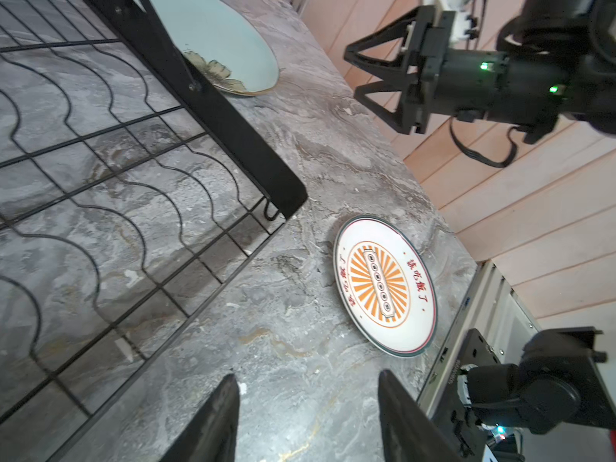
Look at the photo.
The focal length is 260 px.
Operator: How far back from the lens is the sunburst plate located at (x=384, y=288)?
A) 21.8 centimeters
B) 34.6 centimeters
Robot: B
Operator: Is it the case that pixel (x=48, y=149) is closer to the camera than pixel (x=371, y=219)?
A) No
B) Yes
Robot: B
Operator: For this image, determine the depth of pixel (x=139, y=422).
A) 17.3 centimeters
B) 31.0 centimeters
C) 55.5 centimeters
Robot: A
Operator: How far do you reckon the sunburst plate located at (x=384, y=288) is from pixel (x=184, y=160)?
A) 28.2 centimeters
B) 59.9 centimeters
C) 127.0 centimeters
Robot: A
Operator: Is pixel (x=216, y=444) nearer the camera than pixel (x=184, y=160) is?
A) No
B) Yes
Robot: B
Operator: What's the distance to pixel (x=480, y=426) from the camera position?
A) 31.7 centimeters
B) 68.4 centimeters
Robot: A
